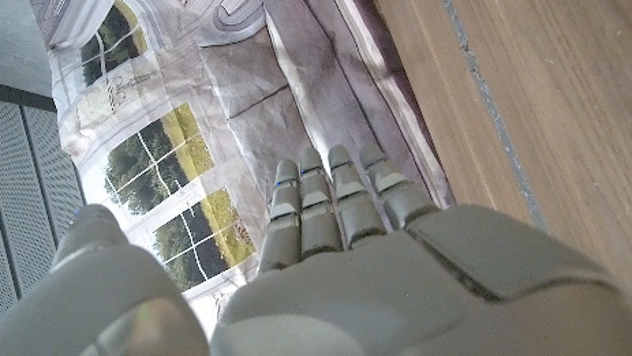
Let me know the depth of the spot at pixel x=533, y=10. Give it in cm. 22.5
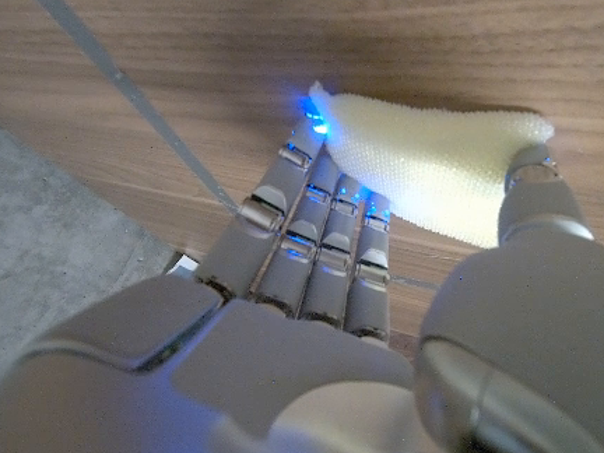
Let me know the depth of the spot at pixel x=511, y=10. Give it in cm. 9.1
